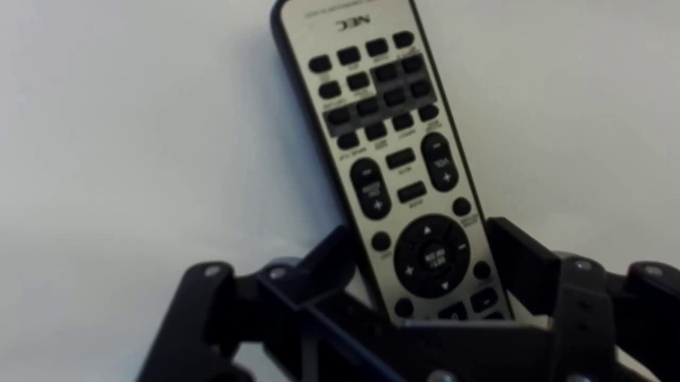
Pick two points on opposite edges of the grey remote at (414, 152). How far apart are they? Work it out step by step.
Physical size ≈ 4.8 cm
Edges: (333, 179), (458, 138)
Apparent size = sqrt((458 - 333)^2 + (179 - 138)^2) = 132 px
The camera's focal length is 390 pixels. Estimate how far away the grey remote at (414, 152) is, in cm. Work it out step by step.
Distance from the camera = focal length * physical size / apparent size = 390 * 4.8 / 132 = 14.2 cm
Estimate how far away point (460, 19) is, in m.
0.16
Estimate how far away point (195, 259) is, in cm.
15.4
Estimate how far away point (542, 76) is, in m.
0.17
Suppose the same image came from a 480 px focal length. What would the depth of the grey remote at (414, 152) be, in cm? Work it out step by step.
Distance from the camera = focal length * physical size / apparent size = 480 * 4.8 / 132 = 17.5 cm
